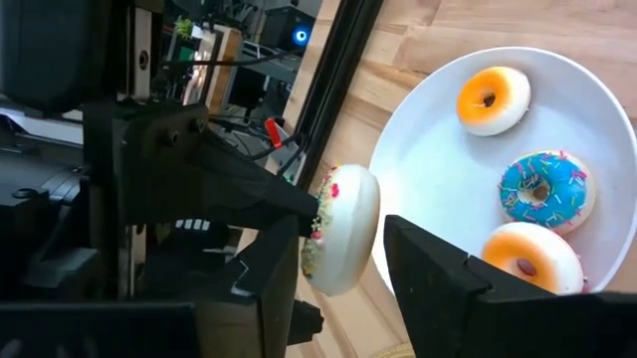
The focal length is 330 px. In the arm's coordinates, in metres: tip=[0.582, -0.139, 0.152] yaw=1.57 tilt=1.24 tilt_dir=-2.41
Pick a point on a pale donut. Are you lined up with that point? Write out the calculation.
Pale donut: at (336, 249)
Spot straight below the gripper: (552, 260)
Gap right in the picture ≈ 0.002 m
Gap up in the picture ≈ -0.006 m (as if seen from straight overhead; perspective puts the point's pixel above the landing spot)
Picture right, in the arm's axes = (cos(yaw), sin(yaw)) = (cos(1.57), sin(1.57)) = (0.001, 1.000)
Picture up, in the arm's axes = (-sin(yaw), cos(yaw)) = (-1.000, 0.001)
Move = gap right × picture right + gap up × picture up = 0.002 × (0.001, 1.000) + (-0.006) × (-1.000, 0.001) = (0.006, 0.002) m
New position = tip + move = (0.582, -0.139) + (0.006, 0.002) = (0.588, -0.137) m
Length of the move = √(0.006² + 0.002²) = 0.006 m
Lined up (within 0.02 m)? 0.006 < 0.02, so yes
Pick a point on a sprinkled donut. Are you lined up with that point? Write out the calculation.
Sprinkled donut: at (547, 184)
Spot straight below the gripper: (552, 260)
Gap right in the picture ≈ 0.002 m
Gap up in the picture ≈ 0.043 m
Picture right, in the arm's axes = (cos(yaw), sin(yaw)) = (cos(1.57), sin(1.57)) = (0.001, 1.000)
Picture up, in the arm's axes = (-sin(yaw), cos(yaw)) = (-1.000, 0.001)
Move = gap right × picture right + gap up × picture up = 0.002 × (0.001, 1.000) + 0.043 × (-1.000, 0.001) = (-0.043, 0.002) m
New position = tip + move = (0.582, -0.139) + (-0.043, 0.002) = (0.539, -0.137) m
Length of the move = √((-0.043)² + 0.002²) = 0.043 m
Lined up (within 0.02 m)? 0.043 ≥ 0.02, so no
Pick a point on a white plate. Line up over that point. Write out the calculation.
White plate: at (439, 165)
Spot straight below the gripper: (552, 260)
Gap right in the picture ≈ -0.076 m
Gap up in the picture ≈ 0.091 m
Picture right, in the arm's axes = (cos(yaw), sin(yaw)) = (cos(1.57), sin(1.57)) = (0.001, 1.000)
Picture up, in the arm's axes = (-sin(yaw), cos(yaw)) = (-1.000, 0.001)
Move = gap right × picture right + gap up × picture up = -0.076 × (0.001, 1.000) + 0.091 × (-1.000, 0.001) = (-0.091, -0.076) m
New position = tip + move = (0.582, -0.139) + (-0.091, -0.076) = (0.491, -0.215) m
Length of the move = √((-0.091)² + (-0.076)²) = 0.119 m
Lined up to begin with (within 0.02 m)? 0.119 ≥ 0.02, so no
